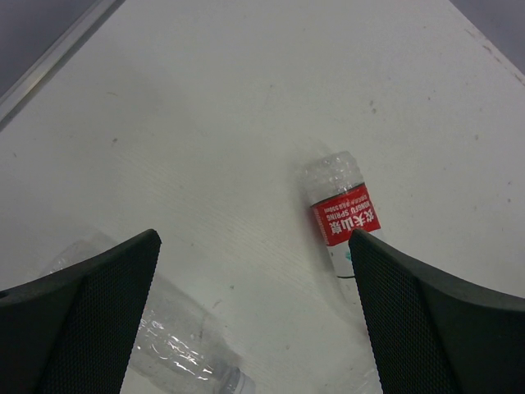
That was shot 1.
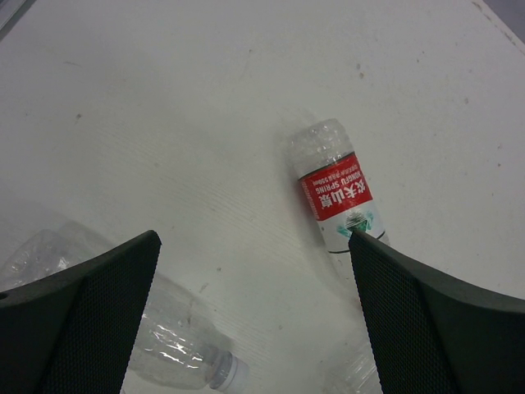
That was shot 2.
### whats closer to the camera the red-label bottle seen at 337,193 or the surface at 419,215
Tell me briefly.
the red-label bottle seen at 337,193

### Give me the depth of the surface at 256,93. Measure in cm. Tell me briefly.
Somewhere near 34.2 centimetres.

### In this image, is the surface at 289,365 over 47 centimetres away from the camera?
No

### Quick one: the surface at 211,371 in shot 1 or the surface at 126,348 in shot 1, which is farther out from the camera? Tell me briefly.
the surface at 211,371 in shot 1

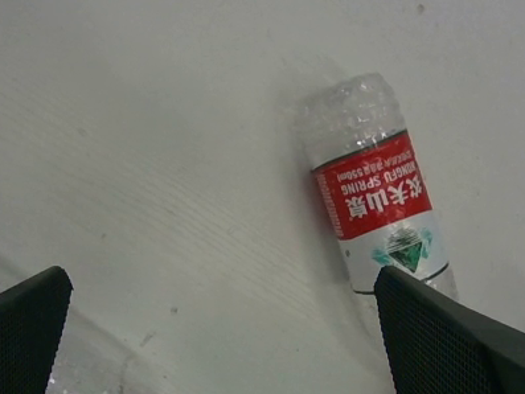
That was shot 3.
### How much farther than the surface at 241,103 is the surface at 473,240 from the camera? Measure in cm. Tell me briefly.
Roughly 6.8 centimetres.

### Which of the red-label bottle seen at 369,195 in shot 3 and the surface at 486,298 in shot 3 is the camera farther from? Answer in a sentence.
That's the surface at 486,298 in shot 3.

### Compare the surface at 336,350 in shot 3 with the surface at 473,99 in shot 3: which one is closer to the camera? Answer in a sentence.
I'd say the surface at 336,350 in shot 3.

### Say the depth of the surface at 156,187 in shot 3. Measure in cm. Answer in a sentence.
Its depth is about 30.8 centimetres.

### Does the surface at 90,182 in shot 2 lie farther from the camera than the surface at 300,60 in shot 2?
No

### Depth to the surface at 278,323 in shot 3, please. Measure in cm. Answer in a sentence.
That's 33.3 centimetres.

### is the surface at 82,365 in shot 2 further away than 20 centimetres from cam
No

